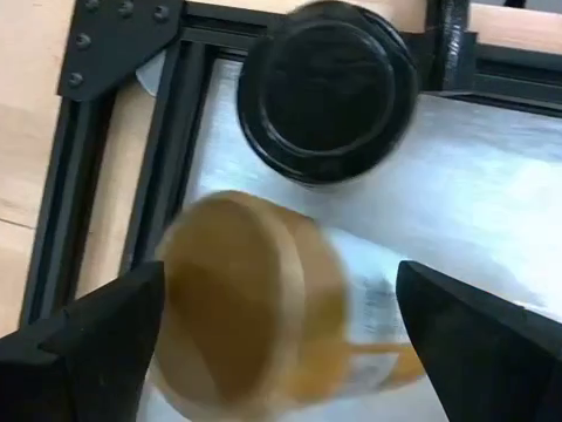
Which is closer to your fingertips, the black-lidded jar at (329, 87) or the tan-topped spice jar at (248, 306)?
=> The tan-topped spice jar
